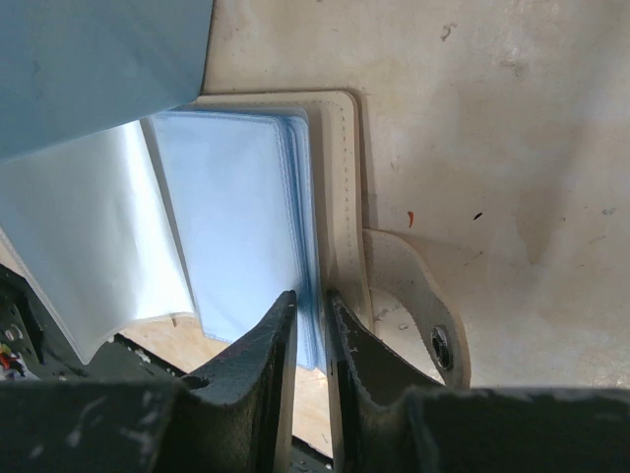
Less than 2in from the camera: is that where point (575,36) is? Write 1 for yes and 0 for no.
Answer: 0
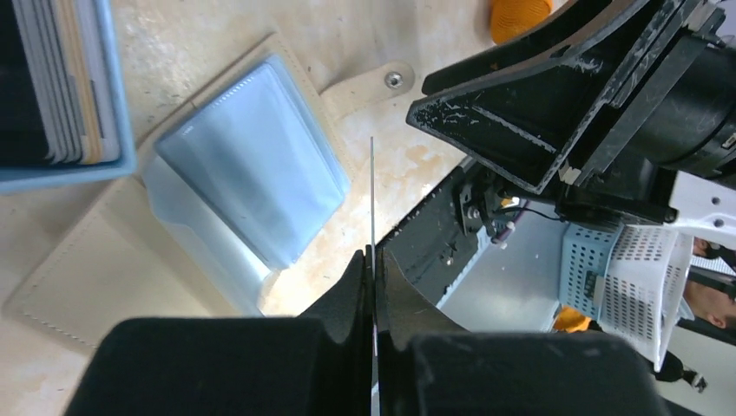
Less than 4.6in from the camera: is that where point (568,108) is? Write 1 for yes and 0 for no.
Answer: 0
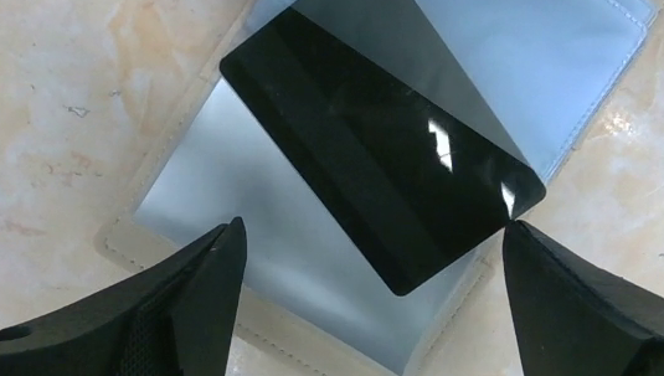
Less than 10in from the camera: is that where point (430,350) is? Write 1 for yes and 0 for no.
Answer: 1
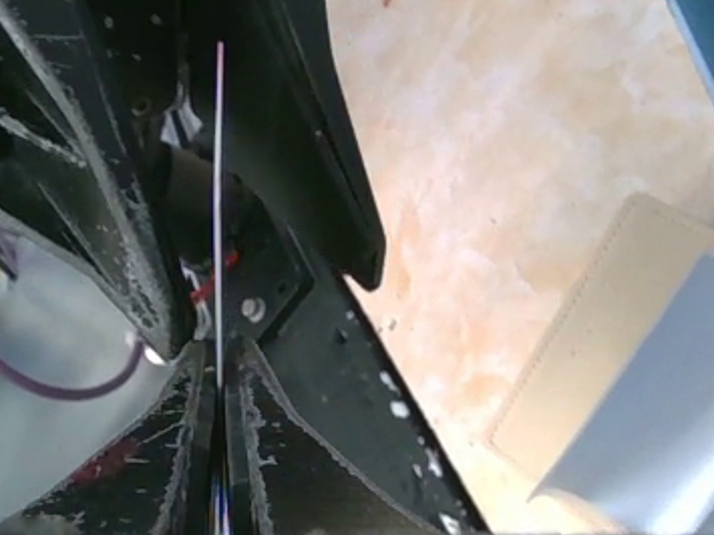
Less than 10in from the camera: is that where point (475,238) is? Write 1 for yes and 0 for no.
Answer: 0
